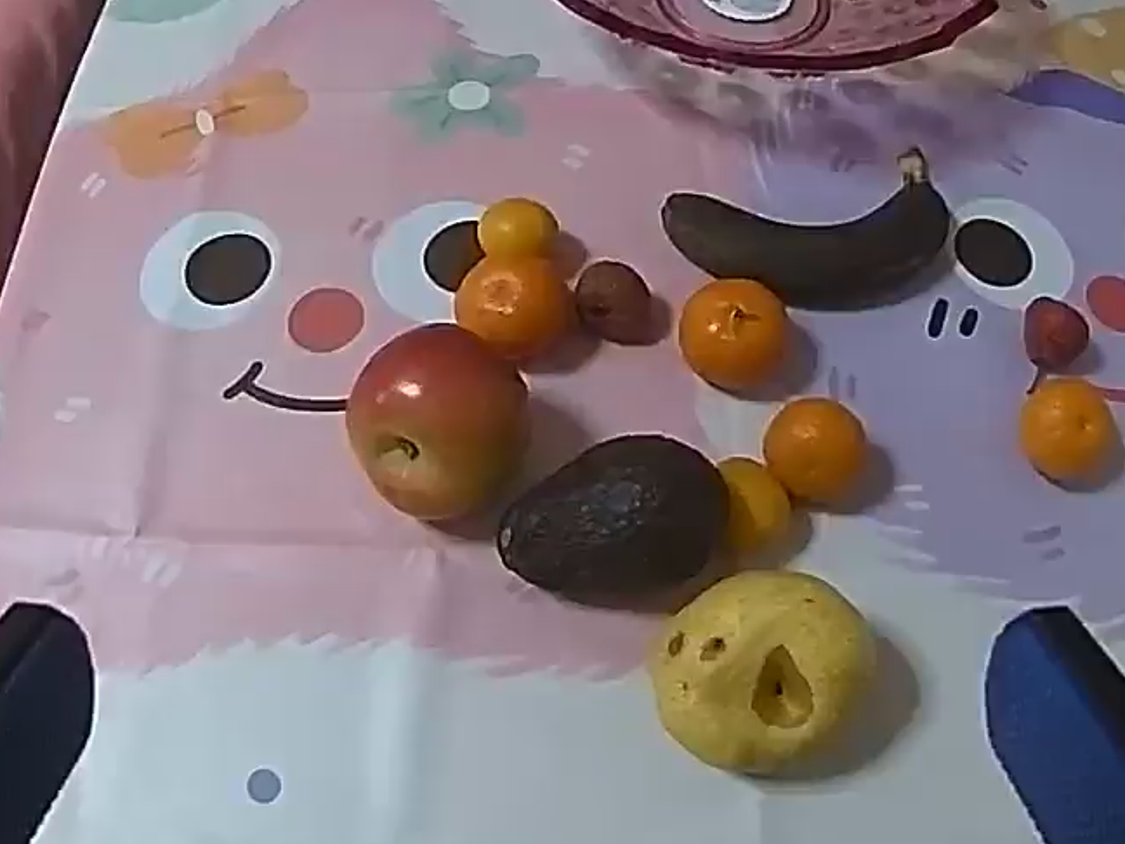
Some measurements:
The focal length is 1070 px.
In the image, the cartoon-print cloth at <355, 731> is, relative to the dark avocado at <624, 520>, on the left.
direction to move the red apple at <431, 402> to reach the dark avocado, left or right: right
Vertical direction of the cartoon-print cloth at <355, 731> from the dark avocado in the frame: down
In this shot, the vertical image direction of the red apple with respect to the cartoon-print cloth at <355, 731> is up.
